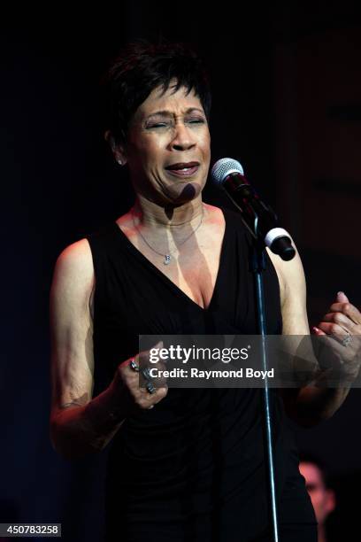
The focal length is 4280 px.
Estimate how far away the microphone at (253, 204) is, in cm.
558.6
